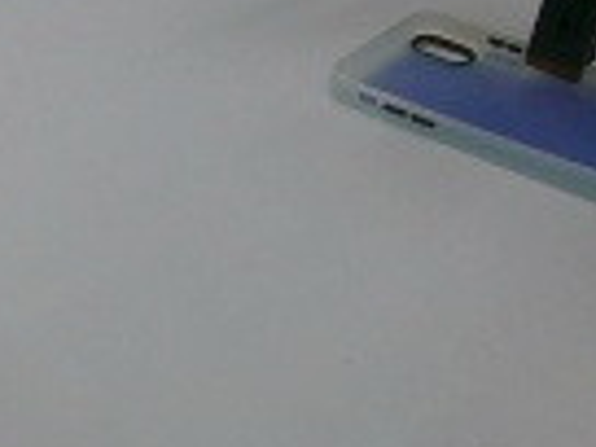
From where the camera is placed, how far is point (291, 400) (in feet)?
0.834

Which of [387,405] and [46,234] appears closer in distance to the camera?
[387,405]

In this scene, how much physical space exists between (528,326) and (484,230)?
48 millimetres

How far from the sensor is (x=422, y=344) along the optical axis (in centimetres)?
27.4

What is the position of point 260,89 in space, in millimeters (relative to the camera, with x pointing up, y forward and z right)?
(56, 400, -16)

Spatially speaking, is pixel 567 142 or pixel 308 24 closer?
pixel 567 142

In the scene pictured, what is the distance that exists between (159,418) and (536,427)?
0.321 ft

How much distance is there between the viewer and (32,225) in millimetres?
317

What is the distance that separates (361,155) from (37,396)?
0.160 meters

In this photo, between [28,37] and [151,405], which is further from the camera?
[28,37]

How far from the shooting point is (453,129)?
371 millimetres

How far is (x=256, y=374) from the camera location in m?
0.262

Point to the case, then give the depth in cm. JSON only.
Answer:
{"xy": [545, 124], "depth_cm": 36.8}

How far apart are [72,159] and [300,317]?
121mm

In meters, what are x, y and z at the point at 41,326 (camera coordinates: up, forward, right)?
(-0.030, 0.276, -0.076)

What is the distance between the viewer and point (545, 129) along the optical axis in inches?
14.41

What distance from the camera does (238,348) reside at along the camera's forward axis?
10.65 inches

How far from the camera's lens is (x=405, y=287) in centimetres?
29.5
